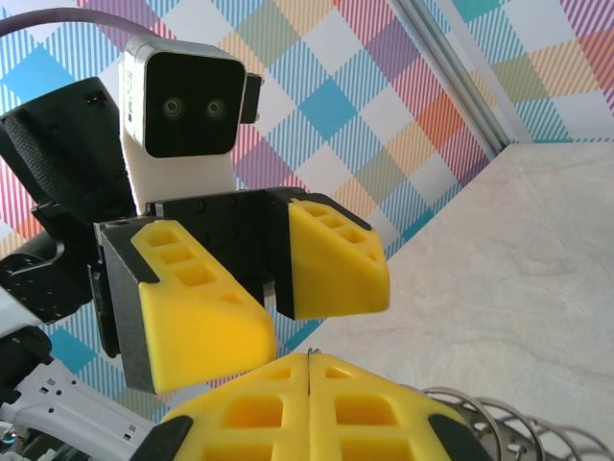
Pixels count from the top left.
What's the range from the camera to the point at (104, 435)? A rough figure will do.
It's 41 centimetres away.
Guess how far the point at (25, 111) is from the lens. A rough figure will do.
Roughly 18 centimetres from the viewpoint.
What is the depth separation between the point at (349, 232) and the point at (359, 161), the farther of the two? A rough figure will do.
The gap is 61 centimetres.
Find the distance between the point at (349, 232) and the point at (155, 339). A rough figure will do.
Close to 9 centimetres.
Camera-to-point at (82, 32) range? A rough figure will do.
Around 62 centimetres.
